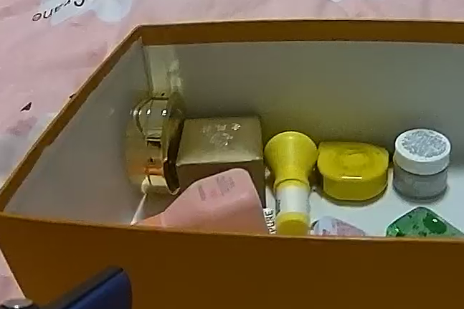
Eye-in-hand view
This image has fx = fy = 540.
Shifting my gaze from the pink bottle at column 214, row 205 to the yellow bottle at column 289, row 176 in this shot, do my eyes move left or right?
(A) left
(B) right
B
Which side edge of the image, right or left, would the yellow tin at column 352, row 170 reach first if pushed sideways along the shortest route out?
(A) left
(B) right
B
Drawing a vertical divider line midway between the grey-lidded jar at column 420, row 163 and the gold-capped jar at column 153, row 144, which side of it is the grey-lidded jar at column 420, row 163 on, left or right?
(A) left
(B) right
B
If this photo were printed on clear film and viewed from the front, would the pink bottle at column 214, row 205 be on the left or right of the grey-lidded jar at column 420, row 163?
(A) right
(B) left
B
